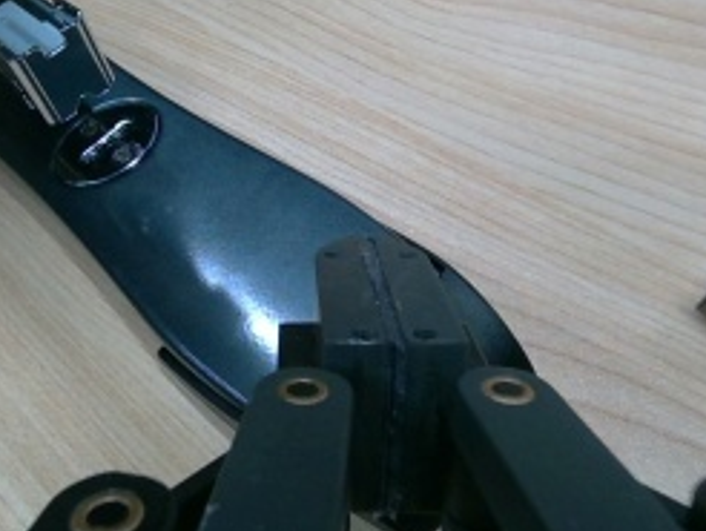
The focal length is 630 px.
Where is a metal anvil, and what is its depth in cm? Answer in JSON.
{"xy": [107, 139], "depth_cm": 14.6}
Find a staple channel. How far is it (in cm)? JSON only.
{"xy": [12, 41], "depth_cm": 12.5}
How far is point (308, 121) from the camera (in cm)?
16.5
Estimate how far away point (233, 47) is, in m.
0.186
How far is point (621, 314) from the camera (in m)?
0.125
